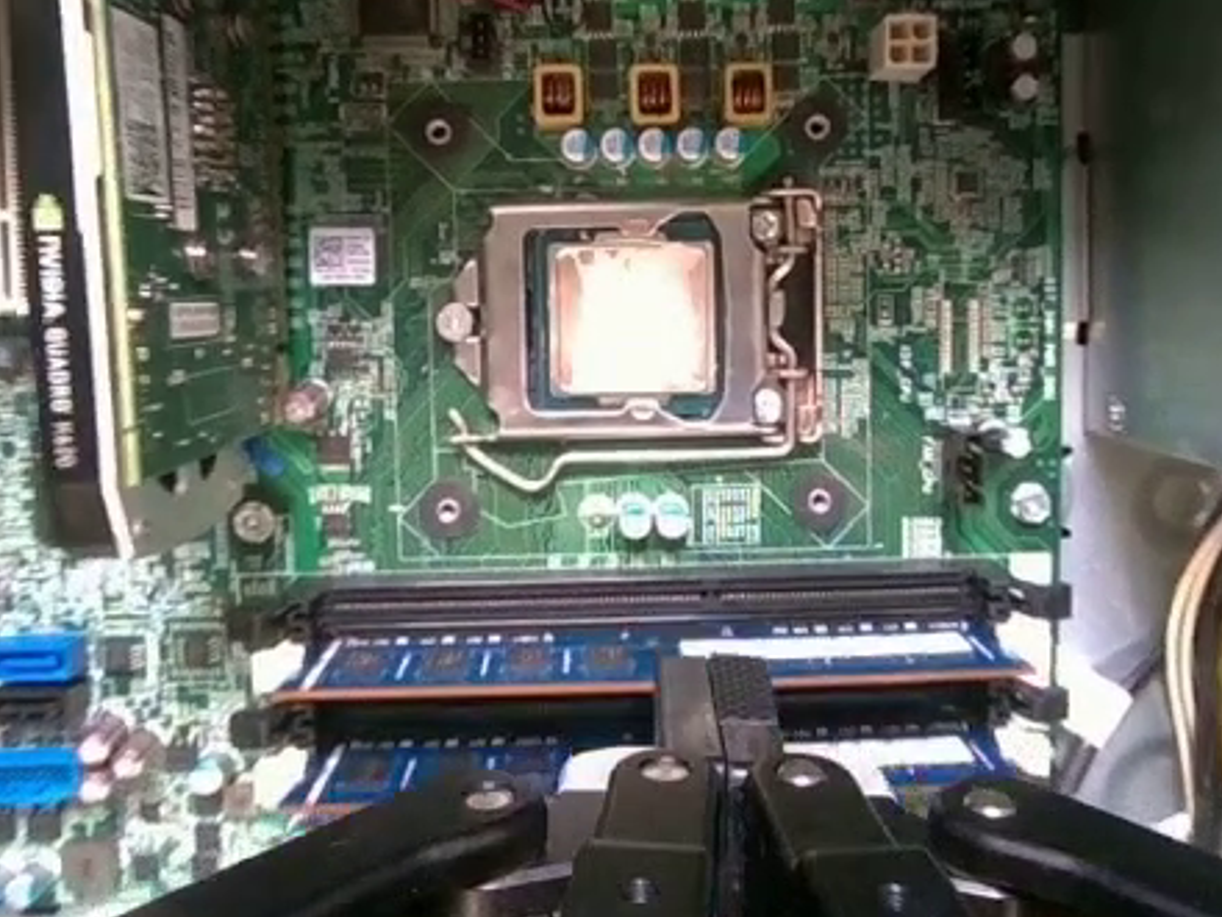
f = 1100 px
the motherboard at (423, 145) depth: 0.216 m
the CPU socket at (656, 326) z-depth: 0.215 m
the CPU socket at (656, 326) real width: 0.050 m
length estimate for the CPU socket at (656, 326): 0.072 m
